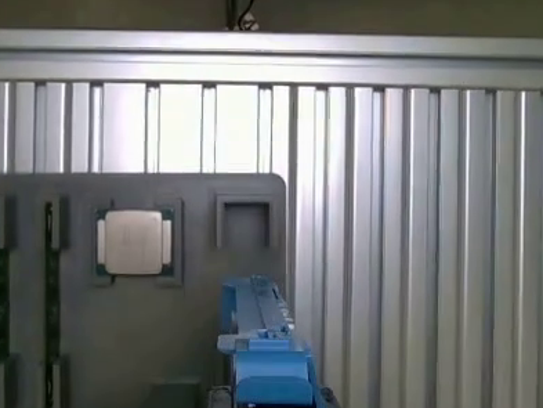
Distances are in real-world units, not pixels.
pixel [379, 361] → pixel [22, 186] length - 11 in
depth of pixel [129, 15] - 46 in
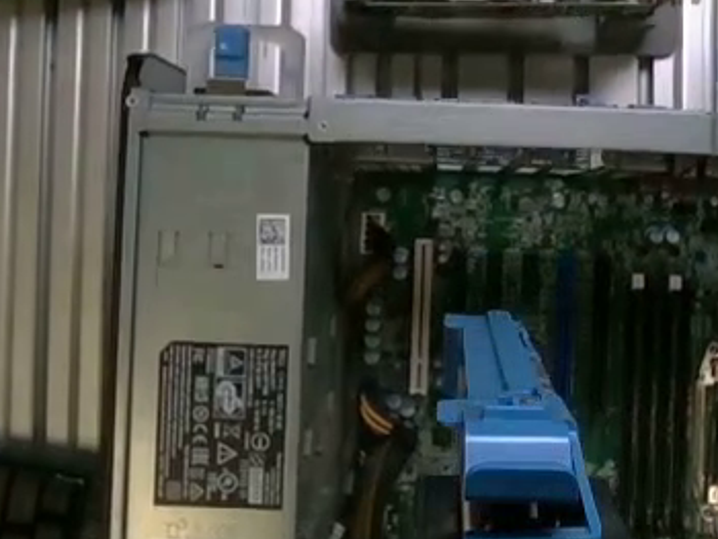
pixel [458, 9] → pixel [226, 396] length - 9 in
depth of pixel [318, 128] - 12 in
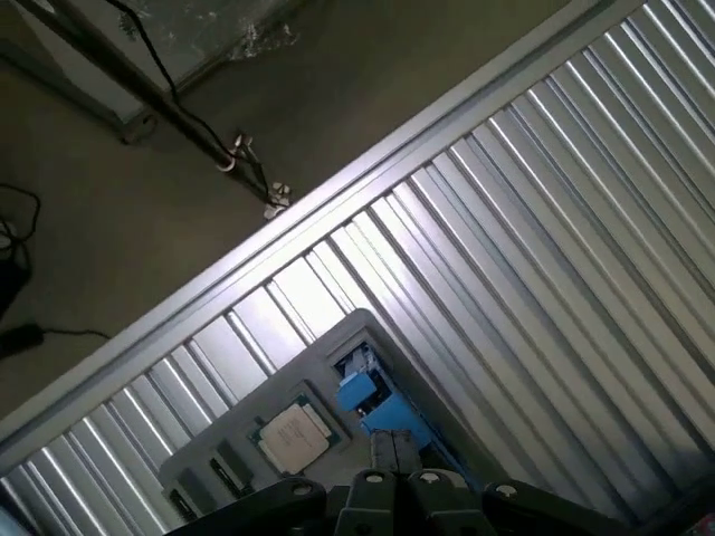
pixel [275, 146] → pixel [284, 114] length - 4 in
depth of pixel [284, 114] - 47 in
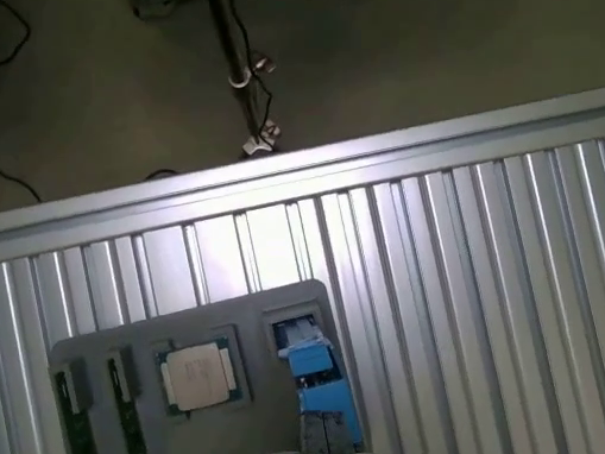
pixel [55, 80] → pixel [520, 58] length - 47 in
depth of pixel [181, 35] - 48 in
